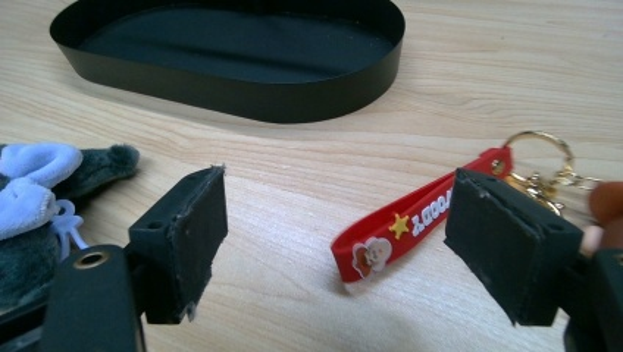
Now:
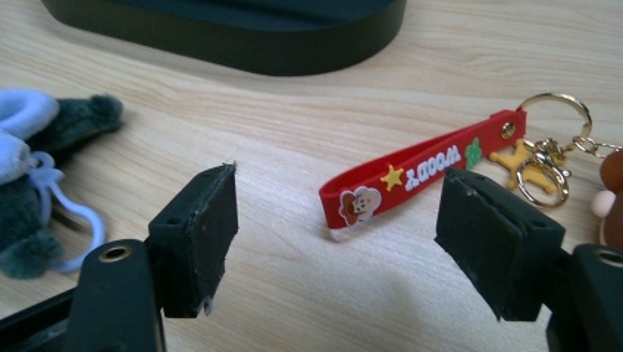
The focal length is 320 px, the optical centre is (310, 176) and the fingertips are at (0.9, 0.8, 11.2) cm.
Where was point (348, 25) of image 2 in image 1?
[348, 76]
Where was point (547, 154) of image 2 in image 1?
[538, 189]
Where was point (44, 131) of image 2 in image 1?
[68, 179]
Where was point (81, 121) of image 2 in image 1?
[101, 169]
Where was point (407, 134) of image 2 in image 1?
[408, 175]
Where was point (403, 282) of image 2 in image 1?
[409, 321]
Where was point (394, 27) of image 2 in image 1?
[390, 76]
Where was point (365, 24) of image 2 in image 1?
[363, 75]
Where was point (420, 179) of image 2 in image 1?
[425, 223]
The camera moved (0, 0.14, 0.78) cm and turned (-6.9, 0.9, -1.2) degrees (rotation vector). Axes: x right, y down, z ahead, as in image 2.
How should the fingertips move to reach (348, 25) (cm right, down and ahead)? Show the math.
In image 1: (348, 76)
Lens distortion: small
Corrected for the turn = (348, 76) rotated by (6.9, -0.9, 1.2) degrees = (347, 33)
Shift in y = 33 - 25 = 8 px, too small to triangulate
Estimated depth ≈ 17.0 cm
Right of the camera = (x - centre x) · depth / focal length = (348 - 310) · 17.0 / 320 = 2.0 cm
Down from the camera = (y - centre y) · depth / focal length = (25 - 176) · 17.0 / 320 = -8.0 cm
Offset = (right, down, depth) - fingertips = (2.0, -8.0, 17.0) - (0.9, 0.8, 11.2) = (1.1, -8.8, 5.8) cm
Between the fingers? no
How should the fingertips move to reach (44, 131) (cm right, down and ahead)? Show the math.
In image 1: (68, 179)
Lens distortion: small
Corrected for the turn = (68, 179) rotated by (6.9, -0.9, 1.2) degrees = (59, 135)
Shift in x = 59 - 44 = 15 px
Pixels from centre = 59 - 310 = -251 px
Depth = (focal length · move right - pixels from centre · move ahead) / shift = (320 · 0 - (-251) · 0.78) / 15 = (0 - (-195.78)) / 15 = 195.78 / 15 = 13.1 cm
Right of the camera = (x - centre x) · depth / focal length = (44 - 310) · 13.1 / 320 = -10.9 cm
Down from the camera = (y - centre y) · depth / focal length = (131 - 176) · 13.1 / 320 = -1.8 cm
Offset = (right, down, depth) - fingertips = (-10.9, -1.8, 13.1) - (0.9, 0.8, 11.2) = (-11.8, -2.6, 1.9) cm
Between the fingers? no
